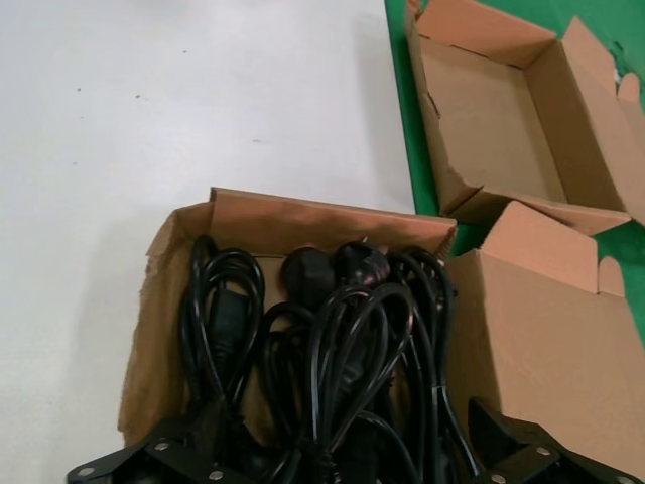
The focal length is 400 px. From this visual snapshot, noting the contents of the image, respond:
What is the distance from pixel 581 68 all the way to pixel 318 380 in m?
0.516

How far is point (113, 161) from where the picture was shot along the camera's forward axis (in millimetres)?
271

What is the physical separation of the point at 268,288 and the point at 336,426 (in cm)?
10.5

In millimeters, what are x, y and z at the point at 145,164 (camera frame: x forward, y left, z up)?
(279, 127, 56)

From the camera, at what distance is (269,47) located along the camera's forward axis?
1.205 ft

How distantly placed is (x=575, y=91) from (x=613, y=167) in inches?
3.82

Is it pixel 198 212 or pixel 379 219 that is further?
pixel 379 219

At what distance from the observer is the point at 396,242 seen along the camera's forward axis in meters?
0.291

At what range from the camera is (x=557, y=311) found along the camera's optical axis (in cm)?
32.1

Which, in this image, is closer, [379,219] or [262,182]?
[379,219]

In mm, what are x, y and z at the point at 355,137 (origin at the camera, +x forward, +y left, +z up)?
(361, -28, 98)

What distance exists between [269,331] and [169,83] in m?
0.214

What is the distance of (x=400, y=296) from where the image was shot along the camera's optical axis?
0.749 feet

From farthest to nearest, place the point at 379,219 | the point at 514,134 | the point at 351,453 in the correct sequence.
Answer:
the point at 514,134 > the point at 379,219 > the point at 351,453

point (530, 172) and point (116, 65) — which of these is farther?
point (530, 172)

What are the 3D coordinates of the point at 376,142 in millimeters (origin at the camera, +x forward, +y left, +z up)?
(367, -48, 95)

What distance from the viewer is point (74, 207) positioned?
250 millimetres

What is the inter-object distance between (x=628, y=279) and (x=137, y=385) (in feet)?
1.542

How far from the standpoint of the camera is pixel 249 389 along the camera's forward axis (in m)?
0.238

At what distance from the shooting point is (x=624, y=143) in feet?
1.603

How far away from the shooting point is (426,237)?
0.292m

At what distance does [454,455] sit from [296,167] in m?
0.232

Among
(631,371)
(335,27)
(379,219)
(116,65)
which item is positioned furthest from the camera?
(335,27)
